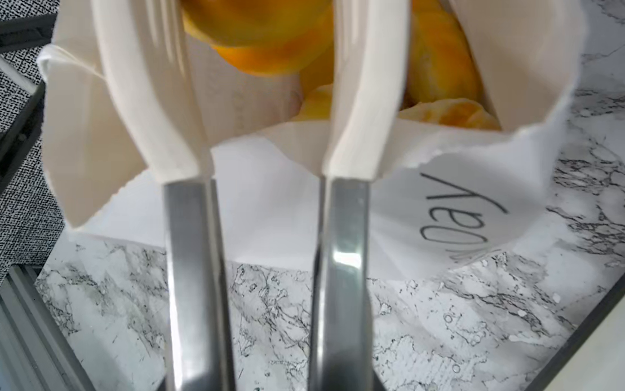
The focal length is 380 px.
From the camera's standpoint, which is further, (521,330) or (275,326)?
(275,326)

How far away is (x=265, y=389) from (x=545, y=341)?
0.220m

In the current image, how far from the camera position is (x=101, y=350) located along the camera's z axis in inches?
17.24

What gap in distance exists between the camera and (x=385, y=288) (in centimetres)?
32.8

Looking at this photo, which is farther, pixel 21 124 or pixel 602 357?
pixel 602 357

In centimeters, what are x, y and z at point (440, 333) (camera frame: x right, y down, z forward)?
(9.3, 9.3, 30.8)

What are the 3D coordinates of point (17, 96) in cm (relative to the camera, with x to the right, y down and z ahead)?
(-37.8, -11.8, 43.8)

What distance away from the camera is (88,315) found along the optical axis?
17.90 inches

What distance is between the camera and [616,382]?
0.869ft

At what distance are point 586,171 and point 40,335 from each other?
607mm

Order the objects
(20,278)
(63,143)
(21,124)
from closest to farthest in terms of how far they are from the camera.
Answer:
(63,143) → (21,124) → (20,278)

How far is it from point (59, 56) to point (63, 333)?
18.41 inches

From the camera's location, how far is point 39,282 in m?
0.501

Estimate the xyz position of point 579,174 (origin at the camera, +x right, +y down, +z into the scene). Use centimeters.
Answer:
(18.7, -1.6, 28.8)

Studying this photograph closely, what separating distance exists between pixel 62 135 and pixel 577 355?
1.015ft

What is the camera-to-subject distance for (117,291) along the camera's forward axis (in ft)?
1.452

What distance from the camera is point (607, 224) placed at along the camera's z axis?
27.9 cm

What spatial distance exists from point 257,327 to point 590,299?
255mm

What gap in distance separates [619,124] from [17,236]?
2.274 feet

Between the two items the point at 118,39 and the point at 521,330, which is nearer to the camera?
the point at 118,39

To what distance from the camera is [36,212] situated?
0.527 metres

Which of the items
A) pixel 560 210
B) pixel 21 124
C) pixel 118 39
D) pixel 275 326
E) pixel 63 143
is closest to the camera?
pixel 118 39

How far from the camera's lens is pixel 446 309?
0.309 m
